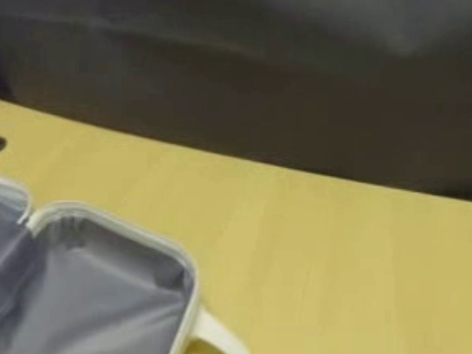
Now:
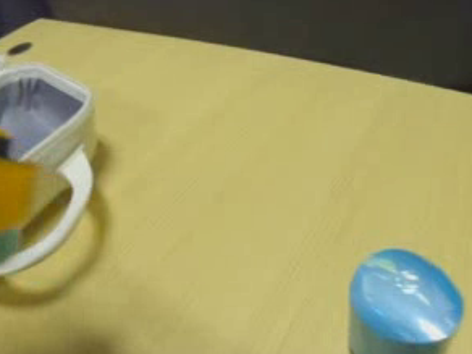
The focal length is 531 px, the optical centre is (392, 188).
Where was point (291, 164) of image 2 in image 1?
[356, 284]
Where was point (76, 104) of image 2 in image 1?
[169, 249]
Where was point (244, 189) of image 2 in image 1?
[335, 313]
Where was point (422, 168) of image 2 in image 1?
[451, 277]
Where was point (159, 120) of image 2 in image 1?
[214, 247]
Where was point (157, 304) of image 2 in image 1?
out of view
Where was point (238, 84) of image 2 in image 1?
[262, 203]
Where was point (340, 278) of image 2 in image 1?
out of view
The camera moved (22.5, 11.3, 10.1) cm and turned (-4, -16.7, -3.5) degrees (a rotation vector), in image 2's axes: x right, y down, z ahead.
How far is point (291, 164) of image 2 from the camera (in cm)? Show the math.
Same point in image 1: (356, 284)
Lens distortion: too large to triangulate
Estimated depth: about 49.8 cm
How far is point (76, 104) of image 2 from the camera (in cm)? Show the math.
Same point in image 1: (169, 249)
Lens distortion: too large to triangulate
Estimated depth: about 42.9 cm
